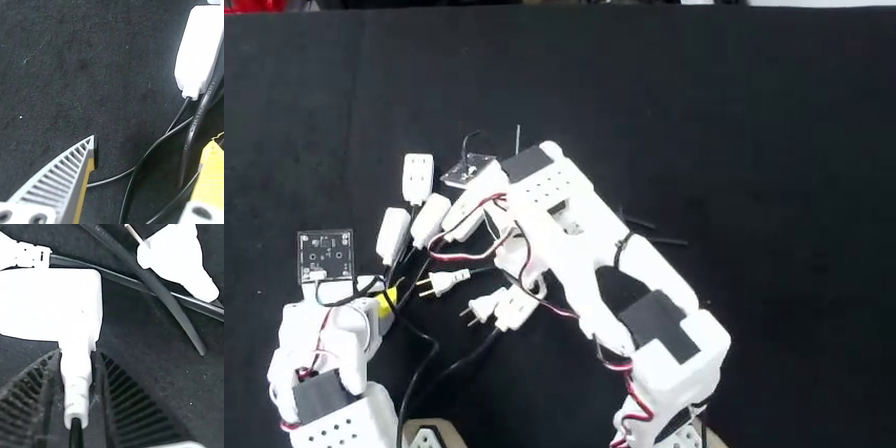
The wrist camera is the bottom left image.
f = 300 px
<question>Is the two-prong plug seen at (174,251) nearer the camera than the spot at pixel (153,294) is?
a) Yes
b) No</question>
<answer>a</answer>
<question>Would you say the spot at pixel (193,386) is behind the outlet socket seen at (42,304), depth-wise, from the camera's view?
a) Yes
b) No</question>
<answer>a</answer>
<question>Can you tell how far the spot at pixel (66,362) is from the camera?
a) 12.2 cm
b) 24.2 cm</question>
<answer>a</answer>
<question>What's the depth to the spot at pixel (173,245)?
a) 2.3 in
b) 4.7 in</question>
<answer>b</answer>
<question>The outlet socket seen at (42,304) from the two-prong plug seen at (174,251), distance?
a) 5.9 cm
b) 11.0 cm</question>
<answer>a</answer>
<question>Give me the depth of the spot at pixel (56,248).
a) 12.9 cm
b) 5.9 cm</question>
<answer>a</answer>
